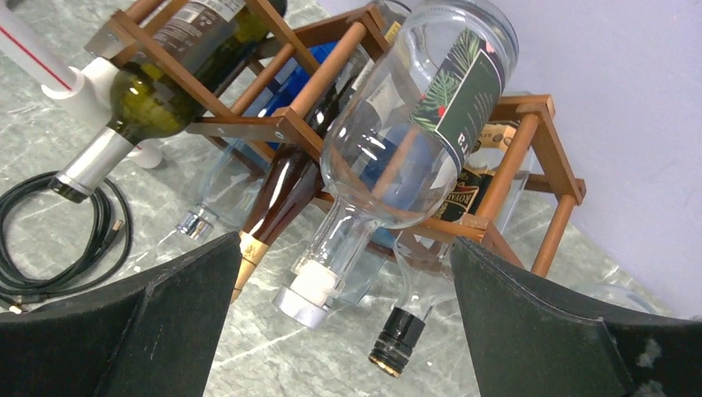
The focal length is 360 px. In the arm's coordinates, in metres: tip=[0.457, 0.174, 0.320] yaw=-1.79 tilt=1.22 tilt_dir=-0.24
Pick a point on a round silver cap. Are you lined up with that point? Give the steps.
Round silver cap: pixel (310, 314)
Going straight down, the gripper lands at: (341, 270)
Offset right in the image ≈ -0.017 m
Offset up in the image ≈ -0.027 m
Image right, in the arm's axes = (cos(yaw), sin(yaw)) = (cos(-1.79), sin(-1.79)) = (-0.217, -0.976)
Image up, in the arm's axes = (-sin(yaw), cos(yaw)) = (0.976, -0.217)
Move = offset right · image right + offset up · image up = -0.017 · (-0.217, -0.976) + (-0.027) · (0.976, -0.217) = (-0.023, 0.022) m
Target = tip + move = (0.457, 0.174) + (-0.023, 0.022) = (0.434, 0.196) m
Distance to move = √((-0.023)² + 0.022²) = 0.032 m
Lined up (within 0.02 m)? 0.032 ≥ 0.02, so no
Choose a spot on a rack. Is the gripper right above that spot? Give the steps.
Rack: pixel (352, 28)
Going straight down, the gripper lands at: (341, 270)
Offset right in the image ≈ 0.004 m
Offset up in the image ≈ 0.188 m
Image right, in the arm's axes = (cos(yaw), sin(yaw)) = (cos(-1.79), sin(-1.79)) = (-0.217, -0.976)
Image up, in the arm's axes = (-sin(yaw), cos(yaw)) = (0.976, -0.217)
Move = offset right · image right + offset up · image up = 0.004 · (-0.217, -0.976) + 0.188 · (0.976, -0.217) = (0.183, -0.045) m
Target = tip + move = (0.457, 0.174) + (0.183, -0.045) = (0.640, 0.129) m
Distance to move = √(0.183² + (-0.045)²) = 0.188 m
Lined up (within 0.02 m)? 0.188 ≥ 0.02, so no
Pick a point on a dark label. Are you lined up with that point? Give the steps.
Dark label: pixel (457, 103)
Going straight down, the gripper lands at: (341, 270)
Offset right in the image ≈ 0.068 m
Offset up in the image ≈ 0.095 m
Image right, in the arm's axes = (cos(yaw), sin(yaw)) = (cos(-1.79), sin(-1.79)) = (-0.217, -0.976)
Image up, in the arm's axes = (-sin(yaw), cos(yaw)) = (0.976, -0.217)
Move = offset right · image right + offset up · image up = 0.068 · (-0.217, -0.976) + 0.095 · (0.976, -0.217) = (0.078, -0.087) m
Target = tip + move = (0.457, 0.174) + (0.078, -0.087) = (0.535, 0.087) m
Distance to move = √(0.078² + (-0.087)²) = 0.117 m
Lined up (within 0.02 m)? 0.117 ≥ 0.02, so no
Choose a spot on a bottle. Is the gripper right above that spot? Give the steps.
Bottle: pixel (457, 39)
Going straight down, the gripper lands at: (341, 270)
Offset right in the image ≈ 0.070 m
Offset up in the image ≈ 0.138 m
Image right, in the arm's axes = (cos(yaw), sin(yaw)) = (cos(-1.79), sin(-1.79)) = (-0.217, -0.976)
Image up, in the arm's axes = (-sin(yaw), cos(yaw)) = (0.976, -0.217)
Move = offset right · image right + offset up · image up = 0.070 · (-0.217, -0.976) + 0.138 · (0.976, -0.217) = (0.119, -0.098) m
Target = tip + move = (0.457, 0.174) + (0.119, -0.098) = (0.576, 0.076) m
Distance to move = √(0.119² + (-0.098)²) = 0.154 m
Lined up (within 0.02 m)? 0.154 ≥ 0.02, so no
